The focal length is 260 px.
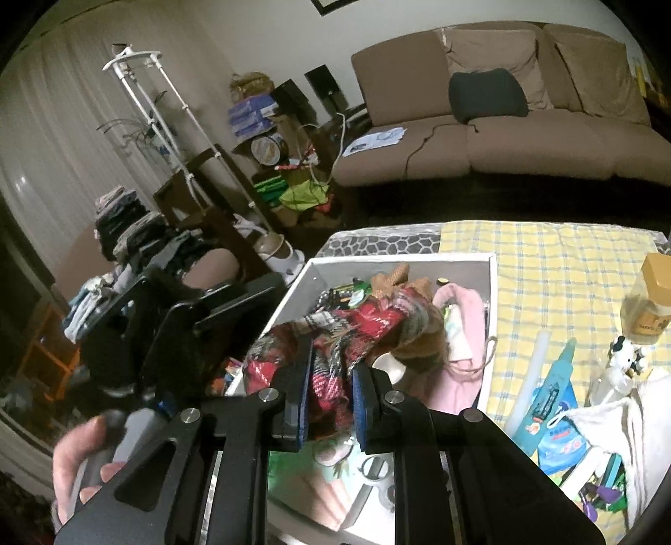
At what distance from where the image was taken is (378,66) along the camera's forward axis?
1.09 metres

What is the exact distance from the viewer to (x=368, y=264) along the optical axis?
399mm

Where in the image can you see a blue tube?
(546, 402)

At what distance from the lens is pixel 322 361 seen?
0.352ft

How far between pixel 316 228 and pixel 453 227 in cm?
117.5

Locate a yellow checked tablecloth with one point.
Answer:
(557, 268)

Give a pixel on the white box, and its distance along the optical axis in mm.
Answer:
[491,301], 250 mm

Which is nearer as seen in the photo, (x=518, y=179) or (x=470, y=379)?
(x=470, y=379)

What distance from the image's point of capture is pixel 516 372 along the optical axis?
0.26m

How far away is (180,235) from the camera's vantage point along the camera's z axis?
3.111ft

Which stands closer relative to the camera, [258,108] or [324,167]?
[324,167]

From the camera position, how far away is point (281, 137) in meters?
1.56

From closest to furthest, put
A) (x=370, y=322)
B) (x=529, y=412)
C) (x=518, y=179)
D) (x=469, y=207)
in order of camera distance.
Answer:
(x=370, y=322) → (x=529, y=412) → (x=518, y=179) → (x=469, y=207)

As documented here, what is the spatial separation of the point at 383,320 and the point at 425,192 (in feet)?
3.25

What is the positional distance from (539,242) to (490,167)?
528 millimetres

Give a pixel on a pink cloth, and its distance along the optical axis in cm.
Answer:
[473,321], 27.1 cm

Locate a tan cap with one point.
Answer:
(658, 281)

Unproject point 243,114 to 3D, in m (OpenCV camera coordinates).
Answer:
(-0.620, -1.177, 1.507)

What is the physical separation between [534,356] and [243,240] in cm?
104.8

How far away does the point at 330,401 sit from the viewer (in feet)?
0.31

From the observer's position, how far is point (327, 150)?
111.4 cm

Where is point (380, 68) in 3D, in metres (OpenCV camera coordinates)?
(0.294, -1.202, 1.101)
